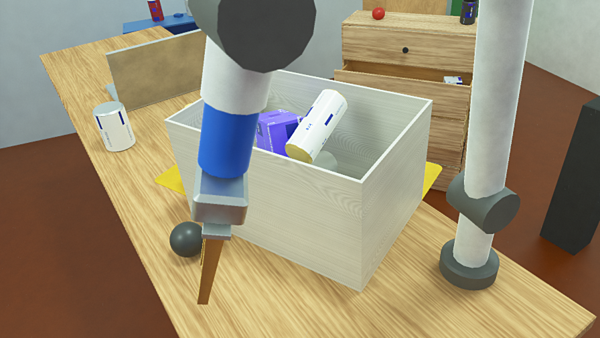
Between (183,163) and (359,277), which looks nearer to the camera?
(359,277)

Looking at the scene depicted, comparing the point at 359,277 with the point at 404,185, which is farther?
the point at 404,185

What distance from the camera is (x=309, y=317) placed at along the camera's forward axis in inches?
26.25

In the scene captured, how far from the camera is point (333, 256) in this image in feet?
2.249

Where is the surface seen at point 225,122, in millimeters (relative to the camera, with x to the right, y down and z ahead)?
(-57, -35, 331)

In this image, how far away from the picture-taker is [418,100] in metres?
0.748

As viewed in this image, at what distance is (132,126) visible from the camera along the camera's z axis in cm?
121.3

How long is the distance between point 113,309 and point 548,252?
1898mm

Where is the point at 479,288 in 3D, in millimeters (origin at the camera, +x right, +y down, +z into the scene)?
(278, 185, 676)

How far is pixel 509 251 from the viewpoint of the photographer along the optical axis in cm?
193.7

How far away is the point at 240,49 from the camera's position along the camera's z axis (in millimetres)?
277

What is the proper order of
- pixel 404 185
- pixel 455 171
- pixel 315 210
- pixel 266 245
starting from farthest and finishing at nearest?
pixel 455 171
pixel 266 245
pixel 404 185
pixel 315 210

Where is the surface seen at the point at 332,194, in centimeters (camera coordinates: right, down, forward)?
(4.5, 3.6, 61.1)

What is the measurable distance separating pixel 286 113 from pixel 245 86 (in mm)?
508

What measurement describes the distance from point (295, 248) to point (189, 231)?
0.188 m

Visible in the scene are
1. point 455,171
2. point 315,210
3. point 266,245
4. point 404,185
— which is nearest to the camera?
point 315,210

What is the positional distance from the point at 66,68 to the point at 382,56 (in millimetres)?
1328

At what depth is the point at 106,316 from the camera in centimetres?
182.1

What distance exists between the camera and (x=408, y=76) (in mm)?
2124

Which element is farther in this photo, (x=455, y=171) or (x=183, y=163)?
(x=455, y=171)

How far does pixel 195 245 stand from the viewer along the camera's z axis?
0.756 metres

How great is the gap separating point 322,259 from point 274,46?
1.573ft

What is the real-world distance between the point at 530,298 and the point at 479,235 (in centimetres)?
13.7
